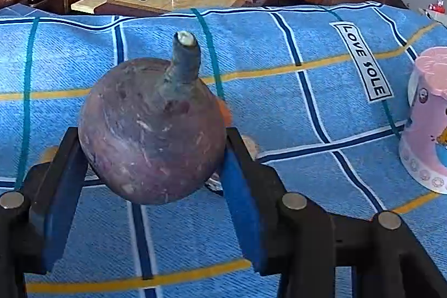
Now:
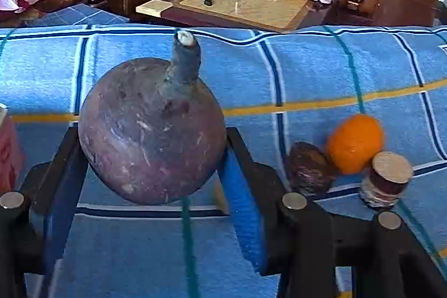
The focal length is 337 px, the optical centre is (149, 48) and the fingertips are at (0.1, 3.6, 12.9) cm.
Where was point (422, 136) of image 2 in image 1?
[297, 118]
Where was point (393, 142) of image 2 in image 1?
[258, 123]
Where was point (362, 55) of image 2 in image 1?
[224, 35]
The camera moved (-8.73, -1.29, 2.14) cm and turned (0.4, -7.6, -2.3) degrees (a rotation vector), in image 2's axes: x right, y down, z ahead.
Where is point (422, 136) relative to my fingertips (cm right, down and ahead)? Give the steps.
Same point in image 1: (297, 118)
Lens distortion: too large to triangulate
Depth ≈ 21.6 cm
Right of the camera ≈ 24.0 cm
Down from the camera ≈ 7.8 cm
Offset = (right, down, depth) - fingertips = (24.0, 7.8, 21.6) - (0.1, 3.6, 12.9) = (23.9, 4.2, 8.7) cm
Between the fingers? no
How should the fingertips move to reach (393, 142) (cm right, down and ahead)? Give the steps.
Same point in image 1: (258, 123)
Lens distortion: too large to triangulate
Depth ≈ 21.9 cm
Right of the camera ≈ 20.5 cm
Down from the camera ≈ 7.9 cm
Offset = (right, down, depth) - fingertips = (20.5, 7.9, 21.9) - (0.1, 3.6, 12.9) = (20.4, 4.3, 9.0) cm
Between the fingers? no
